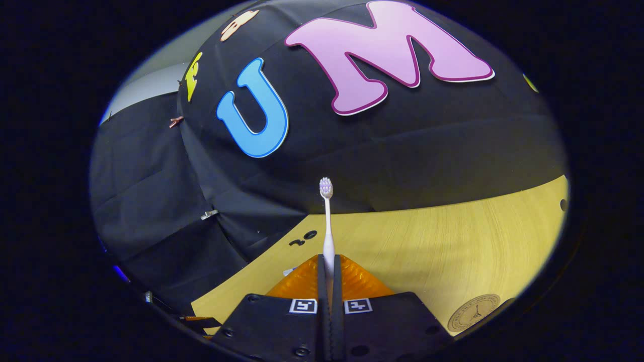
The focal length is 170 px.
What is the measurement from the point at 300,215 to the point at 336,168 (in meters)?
0.33

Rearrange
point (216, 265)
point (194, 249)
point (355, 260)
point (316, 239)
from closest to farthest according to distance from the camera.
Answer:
point (355, 260) → point (316, 239) → point (194, 249) → point (216, 265)

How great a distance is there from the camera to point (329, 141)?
1.229 feet

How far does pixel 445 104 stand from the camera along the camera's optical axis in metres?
0.20

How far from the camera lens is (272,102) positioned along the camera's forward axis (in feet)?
1.17

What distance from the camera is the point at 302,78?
288 millimetres

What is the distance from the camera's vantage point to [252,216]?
2.504 feet

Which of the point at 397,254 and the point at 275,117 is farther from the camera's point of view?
the point at 275,117

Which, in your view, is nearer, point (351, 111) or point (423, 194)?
point (351, 111)

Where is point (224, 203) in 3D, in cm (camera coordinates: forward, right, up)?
(82.6, -58.3, -12.2)

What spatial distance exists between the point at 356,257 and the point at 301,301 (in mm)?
302

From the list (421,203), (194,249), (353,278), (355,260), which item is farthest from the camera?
(194,249)

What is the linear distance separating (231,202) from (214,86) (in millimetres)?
678

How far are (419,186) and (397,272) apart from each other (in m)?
0.23

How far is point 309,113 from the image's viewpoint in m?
0.34

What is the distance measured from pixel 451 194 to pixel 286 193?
1.741 feet

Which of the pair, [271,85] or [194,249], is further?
[194,249]

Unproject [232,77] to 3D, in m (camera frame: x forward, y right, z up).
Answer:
(0.349, -0.295, 0.402)

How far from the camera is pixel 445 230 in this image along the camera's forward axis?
0.897ft

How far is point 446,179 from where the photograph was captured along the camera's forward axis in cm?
29.0

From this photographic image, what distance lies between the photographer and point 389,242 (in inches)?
12.96

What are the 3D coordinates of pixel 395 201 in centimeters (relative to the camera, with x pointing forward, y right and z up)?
(40.8, 19.6, -4.8)

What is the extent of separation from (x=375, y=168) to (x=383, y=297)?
1.119 ft
